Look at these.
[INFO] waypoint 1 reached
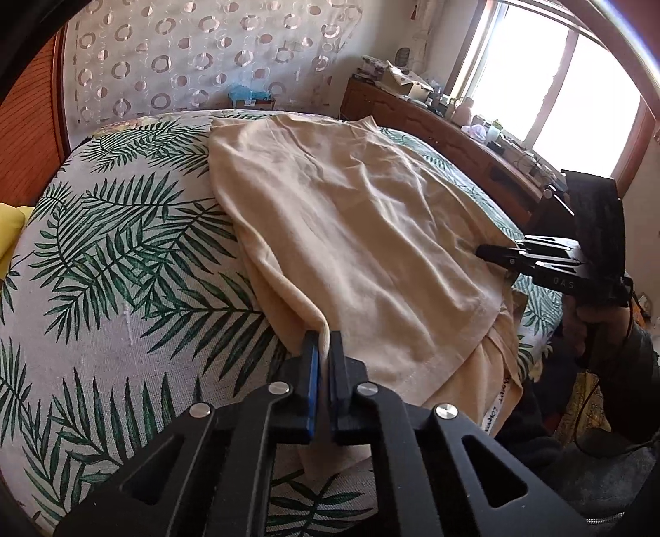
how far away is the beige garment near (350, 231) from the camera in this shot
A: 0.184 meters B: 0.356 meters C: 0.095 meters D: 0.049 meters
A: 0.184 meters
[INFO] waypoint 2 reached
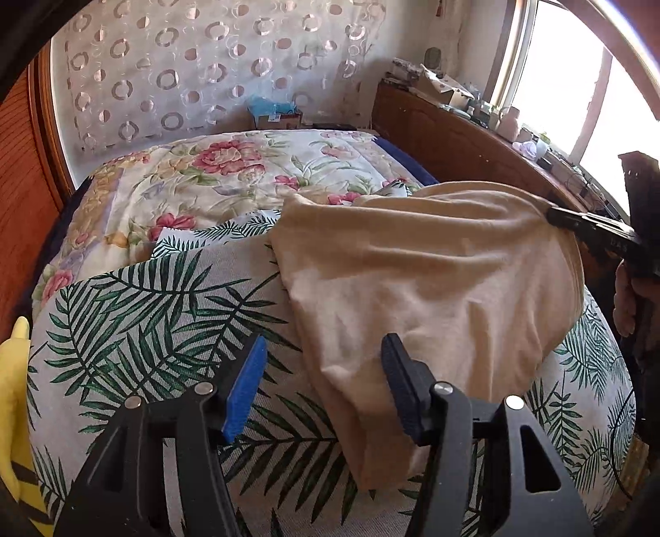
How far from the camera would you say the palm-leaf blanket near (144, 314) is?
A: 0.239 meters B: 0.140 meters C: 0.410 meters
B: 0.140 meters
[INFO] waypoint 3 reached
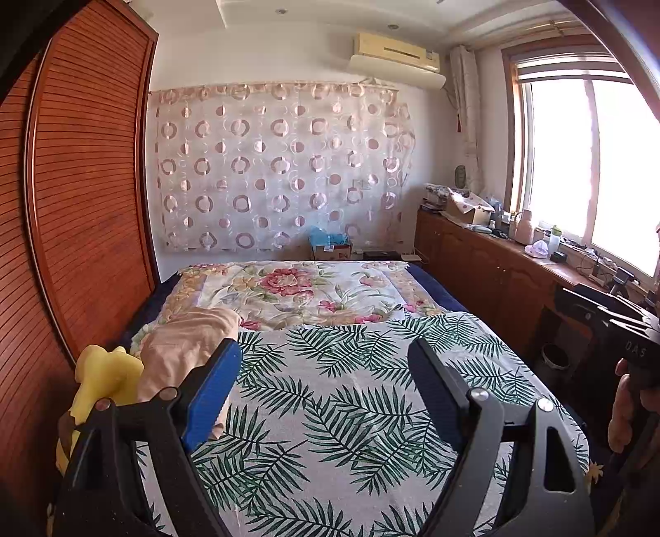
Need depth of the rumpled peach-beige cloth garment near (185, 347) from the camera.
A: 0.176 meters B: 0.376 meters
B: 0.376 meters
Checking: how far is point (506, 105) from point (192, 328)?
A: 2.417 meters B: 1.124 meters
A: 2.417 meters
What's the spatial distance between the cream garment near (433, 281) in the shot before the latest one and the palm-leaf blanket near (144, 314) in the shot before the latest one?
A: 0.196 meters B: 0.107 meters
A: 0.196 meters
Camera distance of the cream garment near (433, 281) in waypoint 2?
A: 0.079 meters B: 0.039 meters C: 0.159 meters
C: 0.159 meters
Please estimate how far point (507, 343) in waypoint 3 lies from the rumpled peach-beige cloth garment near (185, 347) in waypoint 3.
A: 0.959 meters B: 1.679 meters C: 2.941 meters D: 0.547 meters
B: 1.679 meters
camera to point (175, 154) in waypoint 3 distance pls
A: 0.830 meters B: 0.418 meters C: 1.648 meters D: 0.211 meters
C: 1.648 meters
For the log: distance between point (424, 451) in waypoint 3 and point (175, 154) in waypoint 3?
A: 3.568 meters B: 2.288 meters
B: 2.288 meters
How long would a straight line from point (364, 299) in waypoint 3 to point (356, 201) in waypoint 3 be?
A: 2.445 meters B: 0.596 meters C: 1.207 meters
C: 1.207 meters
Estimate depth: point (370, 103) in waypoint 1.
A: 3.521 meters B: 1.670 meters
B: 1.670 meters
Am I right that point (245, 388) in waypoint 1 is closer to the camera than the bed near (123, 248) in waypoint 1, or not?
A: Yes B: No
A: Yes
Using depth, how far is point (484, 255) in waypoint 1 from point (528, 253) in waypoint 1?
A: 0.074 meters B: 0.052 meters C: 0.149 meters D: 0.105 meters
B: 0.052 meters
